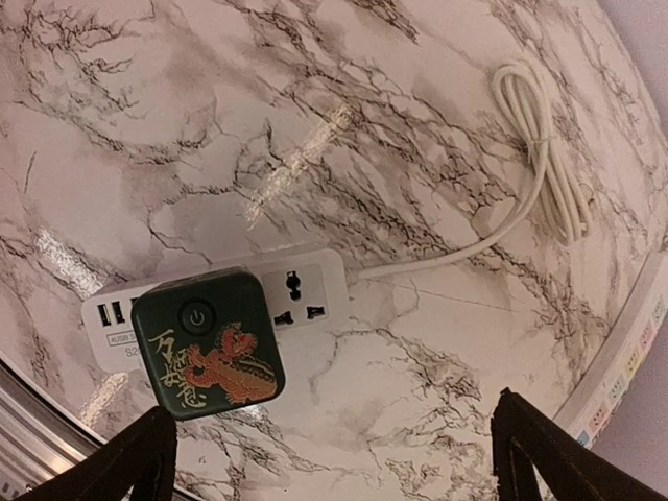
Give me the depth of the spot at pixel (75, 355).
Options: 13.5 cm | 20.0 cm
20.0 cm

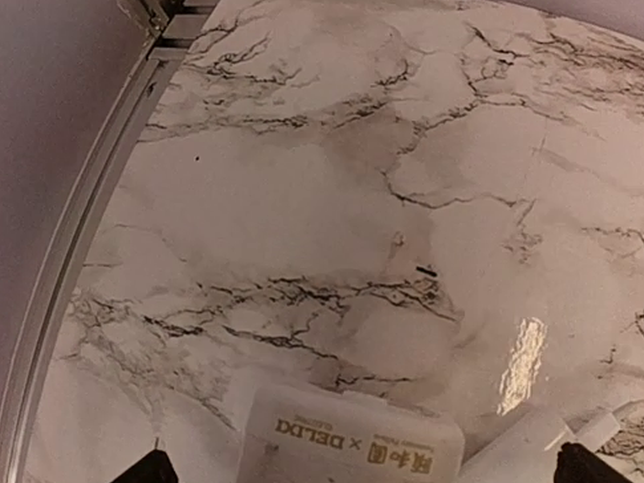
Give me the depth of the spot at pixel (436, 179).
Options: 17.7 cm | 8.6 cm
17.7 cm

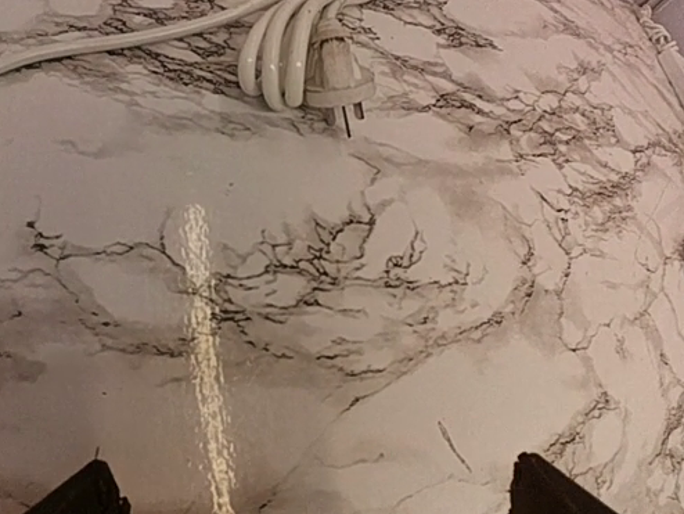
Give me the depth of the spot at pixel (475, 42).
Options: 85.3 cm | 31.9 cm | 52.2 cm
31.9 cm

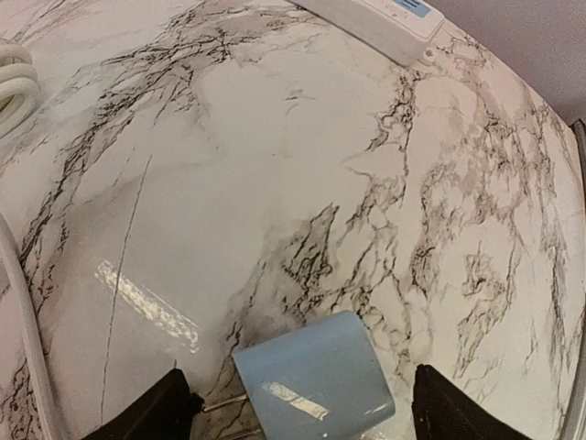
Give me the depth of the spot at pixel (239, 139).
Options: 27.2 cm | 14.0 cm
14.0 cm

